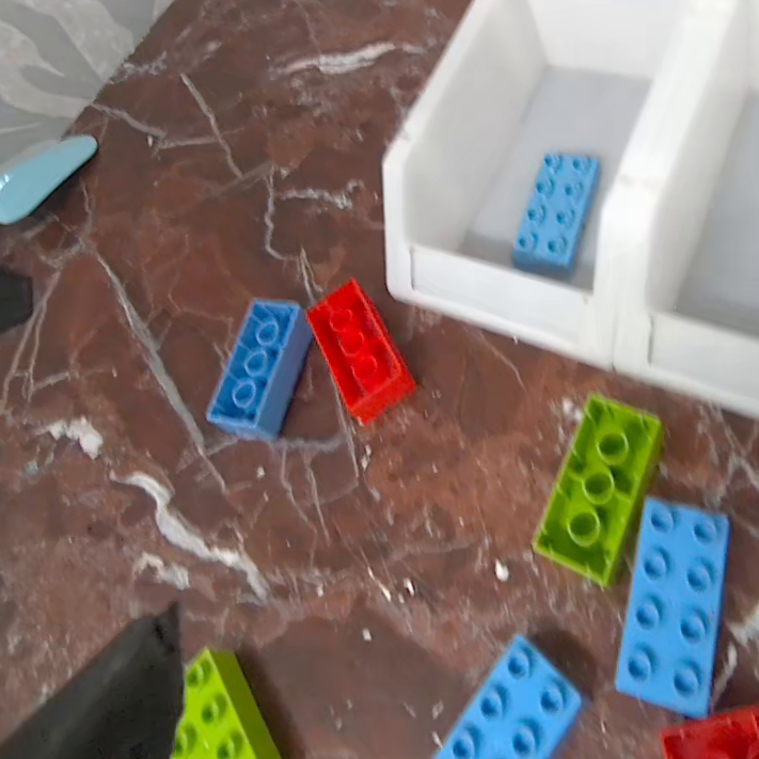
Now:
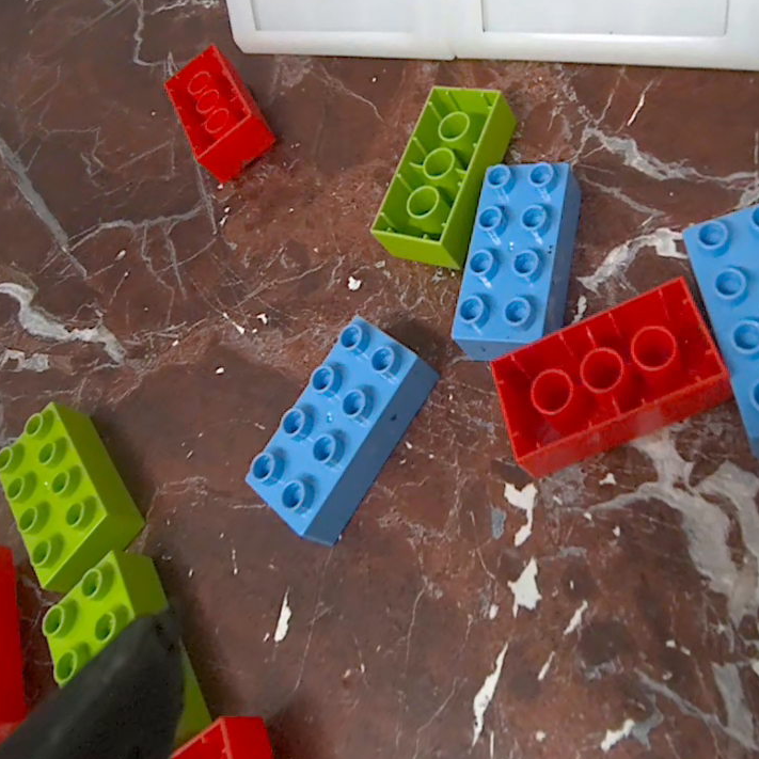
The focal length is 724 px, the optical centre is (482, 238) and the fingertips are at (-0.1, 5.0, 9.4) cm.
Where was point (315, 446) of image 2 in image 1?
out of view
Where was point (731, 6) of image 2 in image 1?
out of view
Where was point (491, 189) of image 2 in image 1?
[652, 528]
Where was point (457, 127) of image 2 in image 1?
[615, 445]
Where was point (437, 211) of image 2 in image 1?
[598, 538]
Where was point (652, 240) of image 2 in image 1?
out of view
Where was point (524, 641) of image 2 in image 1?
out of view
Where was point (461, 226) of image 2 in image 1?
[622, 558]
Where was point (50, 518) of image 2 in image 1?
out of view
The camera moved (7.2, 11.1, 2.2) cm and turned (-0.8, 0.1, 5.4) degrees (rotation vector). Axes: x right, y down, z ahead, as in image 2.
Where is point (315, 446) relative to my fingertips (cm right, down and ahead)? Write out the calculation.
Match in image 1: out of view, so can't triangulate
Depth by eye ≈ 23.4 cm
Right of the camera ≈ -5.4 cm
Down from the camera ≈ 6.3 cm
From the fingertips = (right, down, depth) - fingertips = (-5.4, 6.3, 23.4) - (-0.1, 5.0, 9.4) = (-5.3, 1.3, 14.0) cm
If I closed now, would that point be between the fingertips? no
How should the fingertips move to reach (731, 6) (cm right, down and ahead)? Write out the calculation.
Match in image 1: out of view, so can't triangulate
Depth by eye ≈ 22.9 cm
Right of the camera ≈ 7.9 cm
Down from the camera ≈ -6.9 cm
From the fingertips = (right, down, depth) - fingertips = (7.9, -6.9, 22.9) - (-0.1, 5.0, 9.4) = (8.0, -11.9, 13.5) cm
If I closed now, would that point be between the fingertips? no
